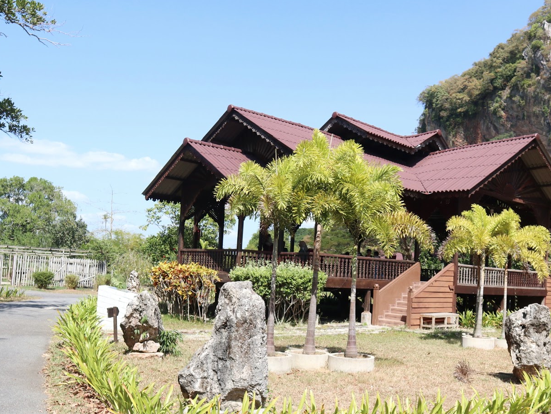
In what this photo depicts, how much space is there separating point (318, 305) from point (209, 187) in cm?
591

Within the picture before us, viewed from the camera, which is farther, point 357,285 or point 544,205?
point 544,205

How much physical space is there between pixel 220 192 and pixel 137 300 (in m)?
2.70

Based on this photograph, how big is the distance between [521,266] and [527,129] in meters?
51.4

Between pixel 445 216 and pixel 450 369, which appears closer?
pixel 450 369

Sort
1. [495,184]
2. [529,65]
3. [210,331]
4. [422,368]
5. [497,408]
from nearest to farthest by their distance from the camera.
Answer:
1. [497,408]
2. [422,368]
3. [210,331]
4. [495,184]
5. [529,65]

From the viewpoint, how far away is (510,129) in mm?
69872

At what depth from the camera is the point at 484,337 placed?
13.8 m

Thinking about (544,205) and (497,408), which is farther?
(544,205)

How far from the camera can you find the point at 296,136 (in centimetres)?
2097

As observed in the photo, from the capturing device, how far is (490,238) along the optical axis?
14005 millimetres

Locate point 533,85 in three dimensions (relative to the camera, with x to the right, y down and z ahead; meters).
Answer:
(31.03, -14.56, 67.78)

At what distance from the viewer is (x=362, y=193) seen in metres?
10.5

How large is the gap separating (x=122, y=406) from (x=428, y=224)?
64.6ft

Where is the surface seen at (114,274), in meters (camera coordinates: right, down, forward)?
(-8.00, 3.37, 28.73)

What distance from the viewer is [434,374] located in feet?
32.9

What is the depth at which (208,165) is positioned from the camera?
61.1ft

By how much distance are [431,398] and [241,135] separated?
15.8 m

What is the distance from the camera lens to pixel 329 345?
43.2 feet

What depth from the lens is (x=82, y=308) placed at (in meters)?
13.3

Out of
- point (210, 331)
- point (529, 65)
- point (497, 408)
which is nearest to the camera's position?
point (497, 408)

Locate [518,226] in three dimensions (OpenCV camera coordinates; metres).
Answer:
(6.63, 0.54, 15.25)

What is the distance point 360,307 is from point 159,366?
11.0m
